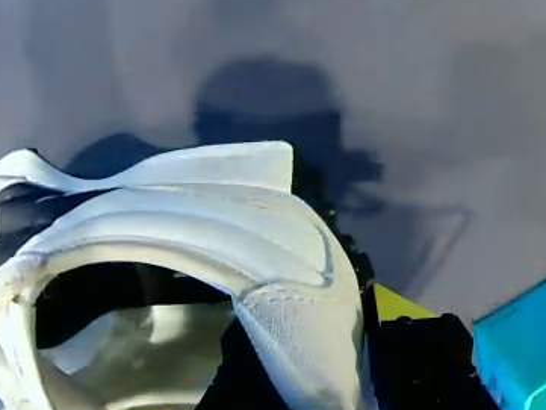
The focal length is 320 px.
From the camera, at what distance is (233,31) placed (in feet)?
0.751

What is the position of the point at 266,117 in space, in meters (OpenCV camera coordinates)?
(-0.006, -0.071, 0.254)

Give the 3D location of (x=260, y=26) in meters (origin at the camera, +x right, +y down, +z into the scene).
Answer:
(-0.016, -0.140, 0.227)

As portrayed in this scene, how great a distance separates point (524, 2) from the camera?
19.0cm

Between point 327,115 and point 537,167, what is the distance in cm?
24.0

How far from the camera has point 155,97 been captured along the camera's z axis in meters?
0.252

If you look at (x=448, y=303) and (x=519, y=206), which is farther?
(x=448, y=303)

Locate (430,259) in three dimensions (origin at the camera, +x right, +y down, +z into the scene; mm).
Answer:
(159, 60, 297)

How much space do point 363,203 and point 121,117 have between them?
23.5cm

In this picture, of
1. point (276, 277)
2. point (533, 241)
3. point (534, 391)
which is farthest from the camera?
point (533, 241)

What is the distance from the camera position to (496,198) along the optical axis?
26.9 cm

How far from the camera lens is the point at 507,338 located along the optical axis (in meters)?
0.282

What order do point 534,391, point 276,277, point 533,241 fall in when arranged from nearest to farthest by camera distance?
point 276,277, point 534,391, point 533,241

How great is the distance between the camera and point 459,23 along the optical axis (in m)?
0.210

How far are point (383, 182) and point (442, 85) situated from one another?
0.103 meters

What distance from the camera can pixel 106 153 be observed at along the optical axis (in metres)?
0.273

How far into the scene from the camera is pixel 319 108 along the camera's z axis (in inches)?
9.79

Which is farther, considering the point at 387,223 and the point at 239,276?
the point at 387,223

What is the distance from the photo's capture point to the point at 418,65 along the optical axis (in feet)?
0.751

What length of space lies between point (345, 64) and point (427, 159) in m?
0.113

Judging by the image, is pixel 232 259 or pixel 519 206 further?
pixel 519 206

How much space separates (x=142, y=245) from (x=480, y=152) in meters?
0.294

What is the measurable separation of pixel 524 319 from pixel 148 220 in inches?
16.44
